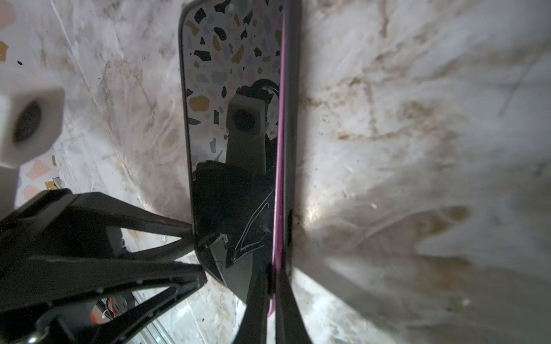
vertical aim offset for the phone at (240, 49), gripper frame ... up 0.09 m
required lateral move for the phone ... left
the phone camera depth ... 0.09 m
